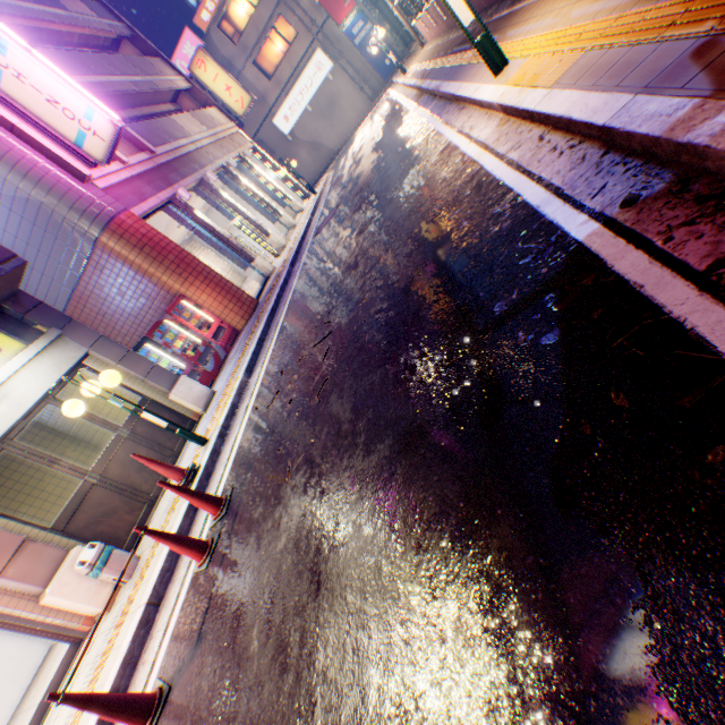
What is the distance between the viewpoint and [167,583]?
4.52 m

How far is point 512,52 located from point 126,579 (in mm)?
9520

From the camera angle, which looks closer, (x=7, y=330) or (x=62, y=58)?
(x=7, y=330)

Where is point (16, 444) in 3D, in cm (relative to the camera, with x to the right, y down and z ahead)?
(-560, 133, 586)

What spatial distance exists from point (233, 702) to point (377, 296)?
3.95m

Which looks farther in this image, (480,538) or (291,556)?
(291,556)

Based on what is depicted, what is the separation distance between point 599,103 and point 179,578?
6.29 meters

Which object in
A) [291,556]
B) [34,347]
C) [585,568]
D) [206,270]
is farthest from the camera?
[206,270]

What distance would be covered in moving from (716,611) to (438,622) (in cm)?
102

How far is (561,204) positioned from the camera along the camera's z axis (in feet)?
8.85

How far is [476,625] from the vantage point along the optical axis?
1.53 meters

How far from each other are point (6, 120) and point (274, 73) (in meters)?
25.1

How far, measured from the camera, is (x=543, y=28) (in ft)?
15.6

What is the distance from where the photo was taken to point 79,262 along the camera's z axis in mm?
10484

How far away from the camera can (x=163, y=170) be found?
43.7ft

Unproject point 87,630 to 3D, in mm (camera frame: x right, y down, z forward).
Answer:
(-4159, 4056, 5488)

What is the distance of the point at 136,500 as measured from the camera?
21.6 feet

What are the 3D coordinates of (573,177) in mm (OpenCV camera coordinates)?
(1598, -1401, 2742)

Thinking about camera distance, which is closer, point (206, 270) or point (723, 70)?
point (723, 70)

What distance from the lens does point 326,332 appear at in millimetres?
5414

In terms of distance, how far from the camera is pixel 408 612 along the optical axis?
1806 mm

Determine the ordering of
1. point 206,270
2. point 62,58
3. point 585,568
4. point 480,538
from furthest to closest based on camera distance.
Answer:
point 62,58 → point 206,270 → point 480,538 → point 585,568

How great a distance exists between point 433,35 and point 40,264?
711 inches
